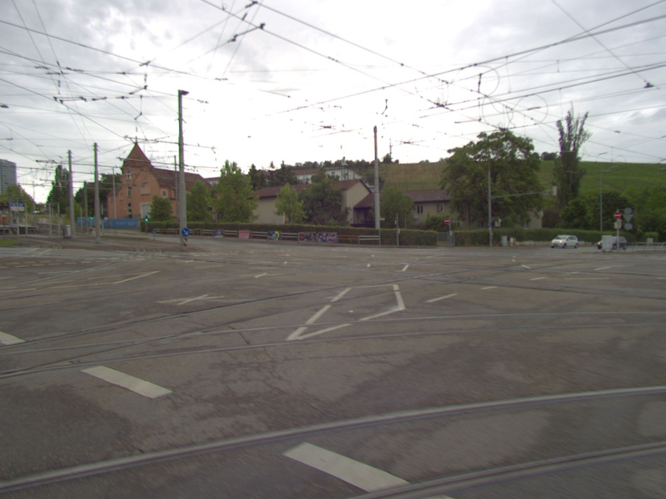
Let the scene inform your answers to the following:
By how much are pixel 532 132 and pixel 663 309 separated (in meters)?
61.3

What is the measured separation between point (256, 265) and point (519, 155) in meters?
60.6

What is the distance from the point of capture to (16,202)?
65923 millimetres

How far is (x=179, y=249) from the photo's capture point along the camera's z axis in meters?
15.6

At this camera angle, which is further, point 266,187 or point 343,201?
point 266,187

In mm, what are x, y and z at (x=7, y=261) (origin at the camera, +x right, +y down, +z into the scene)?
(-7352, 261, 10040)

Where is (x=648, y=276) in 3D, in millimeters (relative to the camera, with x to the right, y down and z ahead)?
(8015, 659, 12021)

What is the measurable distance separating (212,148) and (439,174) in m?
43.3

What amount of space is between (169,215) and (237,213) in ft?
63.5

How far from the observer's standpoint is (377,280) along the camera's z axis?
880 cm

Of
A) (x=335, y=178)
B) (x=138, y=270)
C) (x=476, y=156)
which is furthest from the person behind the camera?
(x=335, y=178)

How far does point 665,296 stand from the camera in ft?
26.7

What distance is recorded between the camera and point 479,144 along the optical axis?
62.1m

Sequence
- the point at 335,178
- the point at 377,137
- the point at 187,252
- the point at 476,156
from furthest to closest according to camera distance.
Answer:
the point at 335,178 → the point at 476,156 → the point at 377,137 → the point at 187,252

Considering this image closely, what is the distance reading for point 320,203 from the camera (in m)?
66.4

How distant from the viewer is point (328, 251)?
56.9 feet

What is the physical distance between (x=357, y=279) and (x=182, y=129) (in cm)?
2488

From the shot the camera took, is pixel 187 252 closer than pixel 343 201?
Yes

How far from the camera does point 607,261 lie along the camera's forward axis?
16412 millimetres

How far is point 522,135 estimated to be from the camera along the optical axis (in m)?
61.0

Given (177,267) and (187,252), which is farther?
(187,252)

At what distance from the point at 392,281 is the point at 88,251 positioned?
10098mm

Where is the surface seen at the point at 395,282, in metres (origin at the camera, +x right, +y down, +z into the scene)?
(1.17, 0.59, 8.67)
